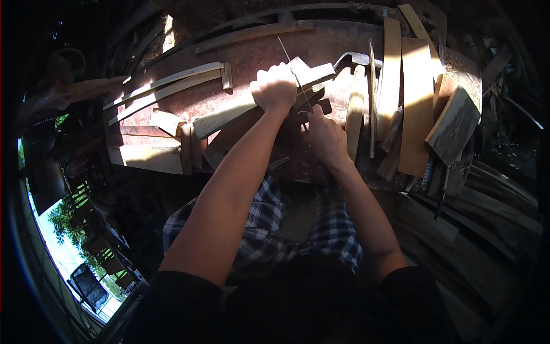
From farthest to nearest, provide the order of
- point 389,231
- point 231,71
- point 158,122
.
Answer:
1. point 158,122
2. point 231,71
3. point 389,231

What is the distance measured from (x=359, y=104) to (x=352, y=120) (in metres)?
0.044

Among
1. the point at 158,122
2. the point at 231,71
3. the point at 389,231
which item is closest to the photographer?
the point at 389,231

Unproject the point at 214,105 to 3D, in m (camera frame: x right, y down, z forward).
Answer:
(-0.212, -0.220, 0.510)

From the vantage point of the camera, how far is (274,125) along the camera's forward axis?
0.310m

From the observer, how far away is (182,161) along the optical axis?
0.563 m

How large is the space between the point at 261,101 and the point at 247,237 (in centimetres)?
27.3

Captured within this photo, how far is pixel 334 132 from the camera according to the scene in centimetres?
32.0

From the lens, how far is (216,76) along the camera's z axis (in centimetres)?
45.9

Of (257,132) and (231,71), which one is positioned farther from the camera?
(231,71)

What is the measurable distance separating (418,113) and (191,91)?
0.690 metres

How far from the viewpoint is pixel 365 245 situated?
29.1 centimetres

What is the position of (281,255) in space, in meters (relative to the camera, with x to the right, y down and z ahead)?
(0.002, 0.185, 0.370)

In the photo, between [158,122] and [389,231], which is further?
[158,122]

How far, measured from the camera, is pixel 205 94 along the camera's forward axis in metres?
0.504

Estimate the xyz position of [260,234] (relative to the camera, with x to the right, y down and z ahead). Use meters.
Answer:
(-0.034, 0.105, 0.293)

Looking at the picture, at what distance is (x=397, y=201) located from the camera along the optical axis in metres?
1.063

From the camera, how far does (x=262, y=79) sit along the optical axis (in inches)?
13.57

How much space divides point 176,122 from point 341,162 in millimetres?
560

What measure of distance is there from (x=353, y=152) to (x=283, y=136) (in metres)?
0.199

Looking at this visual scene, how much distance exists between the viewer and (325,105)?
1.403ft

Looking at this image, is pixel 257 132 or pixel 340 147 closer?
pixel 257 132

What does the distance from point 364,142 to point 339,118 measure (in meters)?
0.095
